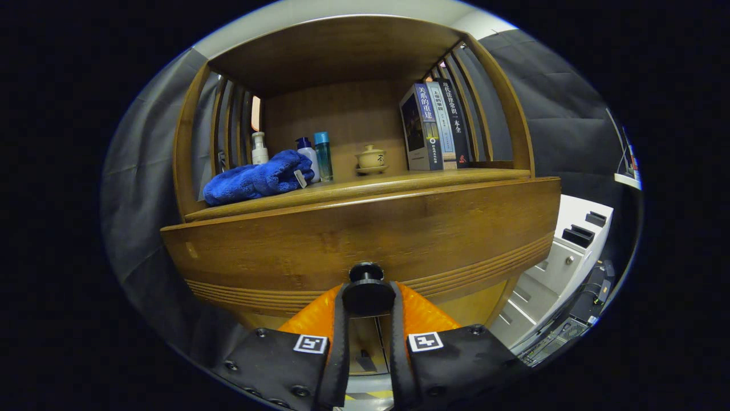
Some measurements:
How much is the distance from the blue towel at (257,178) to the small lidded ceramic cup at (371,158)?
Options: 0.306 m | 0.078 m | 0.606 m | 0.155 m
0.306 m

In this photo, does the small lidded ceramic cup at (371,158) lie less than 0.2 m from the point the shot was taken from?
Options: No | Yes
No

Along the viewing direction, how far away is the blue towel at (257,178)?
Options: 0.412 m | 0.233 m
0.233 m

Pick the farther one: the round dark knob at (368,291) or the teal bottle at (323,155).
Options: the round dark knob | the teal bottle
the teal bottle

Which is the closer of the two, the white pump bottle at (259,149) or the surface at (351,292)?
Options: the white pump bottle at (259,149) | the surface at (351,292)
the surface at (351,292)

